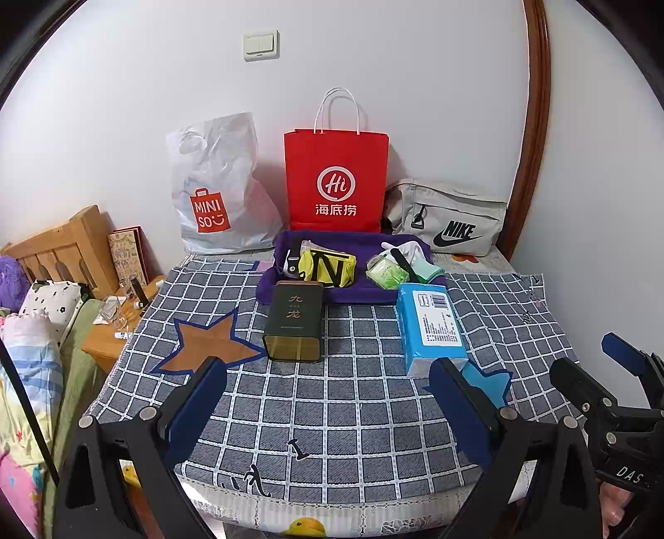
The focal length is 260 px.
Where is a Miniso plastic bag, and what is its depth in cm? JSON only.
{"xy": [227, 212], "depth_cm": 48.8}
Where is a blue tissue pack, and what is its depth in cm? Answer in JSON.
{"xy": [430, 328], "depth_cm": 35.4}
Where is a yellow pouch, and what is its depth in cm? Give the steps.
Location: (333, 268)
Endpoints: (299, 263), (354, 272)
Span in pixels = √((354 - 299)² + (272 - 263)²) = 56 px
Physical span ≈ 10.7 cm
Depth = focal length · physical span / span in pixels = 260 · 10.7 / 56 = 49.7 cm
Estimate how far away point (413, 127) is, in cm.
55.1
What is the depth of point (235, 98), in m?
0.487
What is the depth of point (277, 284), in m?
0.421
